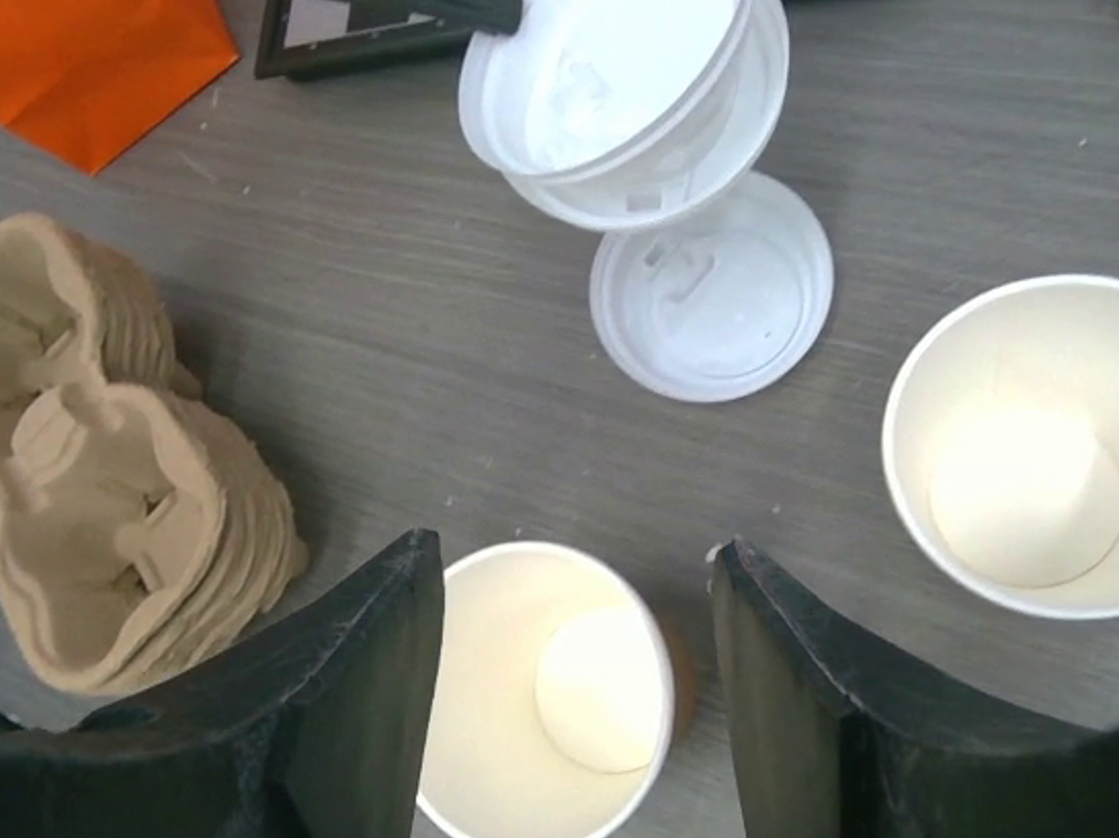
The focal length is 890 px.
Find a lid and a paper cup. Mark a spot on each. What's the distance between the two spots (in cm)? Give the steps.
Lid: at (716, 283), depth ≈ 33.5 cm
Paper cup: at (1079, 427), depth ≈ 29.6 cm
Difference in the image plane ≈ 12.9 cm
Depth difference = 33.5 - 29.6 = 3.9 cm
Distance = sqrt(difference in the image plane^2 + depth difference^2) = sqrt(12.9^2 + 3.9^2) = 13.5 cm
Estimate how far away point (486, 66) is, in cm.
26.2
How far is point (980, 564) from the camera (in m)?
0.298
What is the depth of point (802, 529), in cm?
32.6
